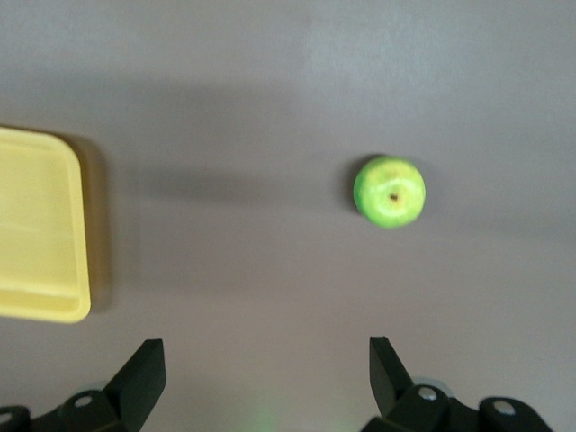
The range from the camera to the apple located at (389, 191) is 0.38 meters.
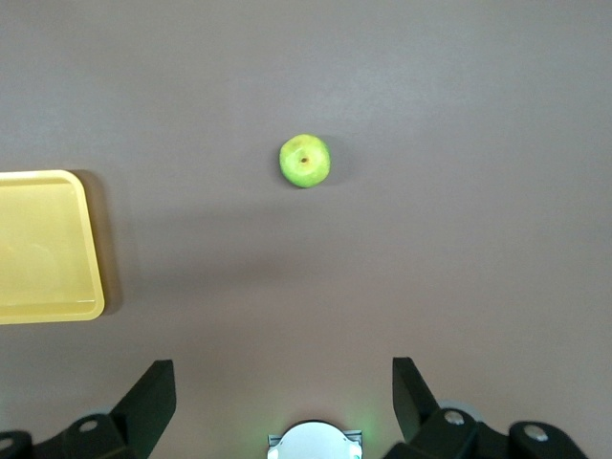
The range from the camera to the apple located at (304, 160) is 0.55 meters.
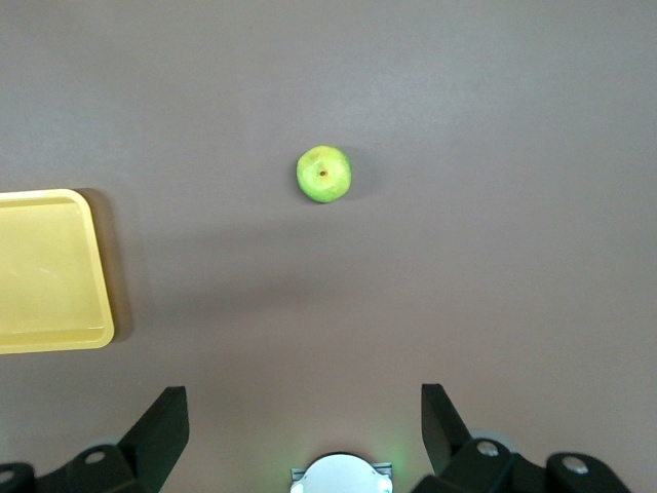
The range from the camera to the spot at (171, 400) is 0.15 meters.
